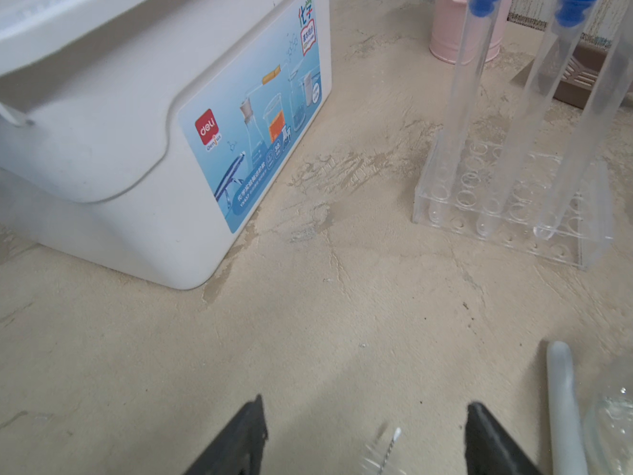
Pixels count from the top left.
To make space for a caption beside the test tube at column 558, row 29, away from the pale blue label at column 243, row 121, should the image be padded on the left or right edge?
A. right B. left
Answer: A
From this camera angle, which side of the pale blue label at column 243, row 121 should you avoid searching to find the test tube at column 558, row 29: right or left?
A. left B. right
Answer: A
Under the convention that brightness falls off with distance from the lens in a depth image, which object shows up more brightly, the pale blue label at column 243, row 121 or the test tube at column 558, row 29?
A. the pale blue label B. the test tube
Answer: B
